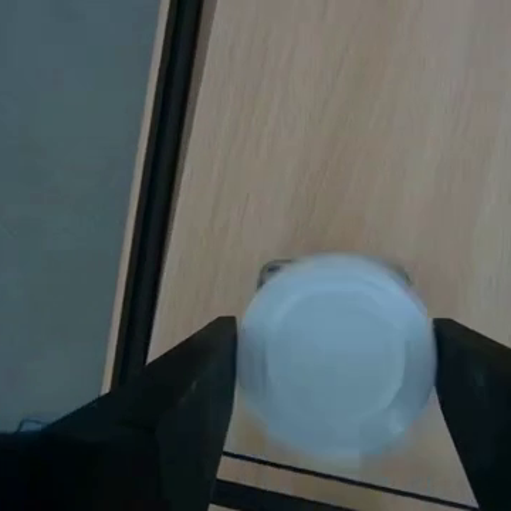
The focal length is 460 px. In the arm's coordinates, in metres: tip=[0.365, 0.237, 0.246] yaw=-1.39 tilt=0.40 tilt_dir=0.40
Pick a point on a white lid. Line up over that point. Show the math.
White lid: at (337, 348)
Spot straight below the gripper: (337, 340)
Error right in the picture ≈ 0.000 m
Error up in the picture ≈ -0.001 m
Picture right, in the arm's axes = (cos(yaw), sin(yaw)) = (cos(-1.39), sin(-1.39)) = (0.180, -0.984)
Picture up, in the arm's axes = (-sin(yaw), cos(yaw)) = (0.984, 0.180)
Move = error right × picture right + error up × picture up = 0.000 × (0.180, -0.984) + (-0.001) × (0.984, 0.180) = (-0.001, 0.000) m
New position = tip + move = (0.365, 0.237) + (-0.001, 0.000) = (0.364, 0.237) m
Length of the move = √((-0.001)² + 0.000²) = 0.001 m
Lined up before moving (within 0.02 m)? 0.001 < 0.02, so yes
